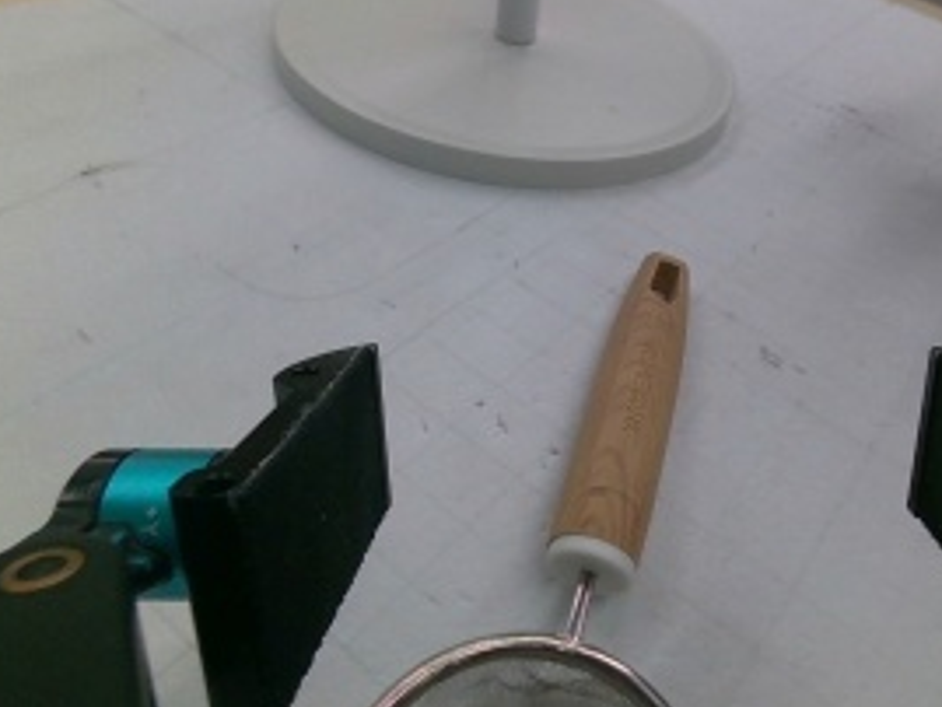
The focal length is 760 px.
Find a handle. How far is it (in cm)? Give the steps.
Position in the image: (632, 418)
Edges: (587, 403), (669, 423)
Size in pixels = sqrt((669 - 587)^2 + (423 - 403)^2) = 84 px
Actual size ≈ 2.2 cm
Depth = focal length * actual size / size in pixels = 760 * 2.2 / 84 = 19.9 cm
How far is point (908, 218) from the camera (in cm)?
32.4
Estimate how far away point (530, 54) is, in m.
0.343
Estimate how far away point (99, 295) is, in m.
0.220
